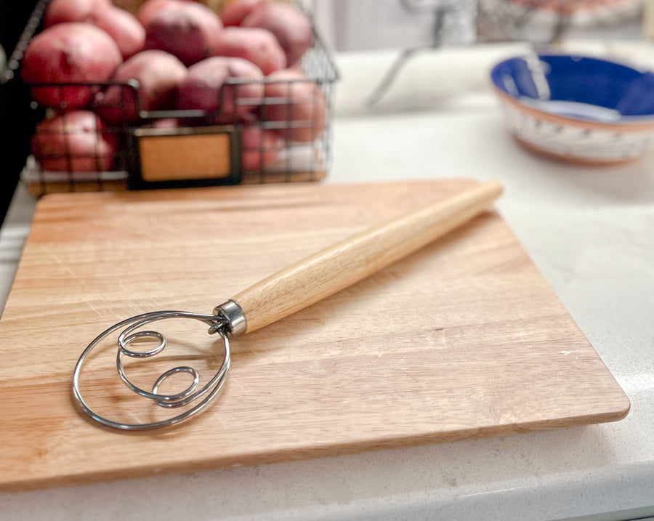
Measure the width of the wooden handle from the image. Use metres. around 0.028 m
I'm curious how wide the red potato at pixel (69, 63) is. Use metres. around 0.073 m
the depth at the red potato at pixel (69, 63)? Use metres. around 0.778 m
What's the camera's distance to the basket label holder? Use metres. around 0.808 m
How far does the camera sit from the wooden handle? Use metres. around 0.709 m
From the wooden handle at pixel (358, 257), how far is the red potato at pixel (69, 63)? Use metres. around 0.271 m
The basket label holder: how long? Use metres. around 0.089 m
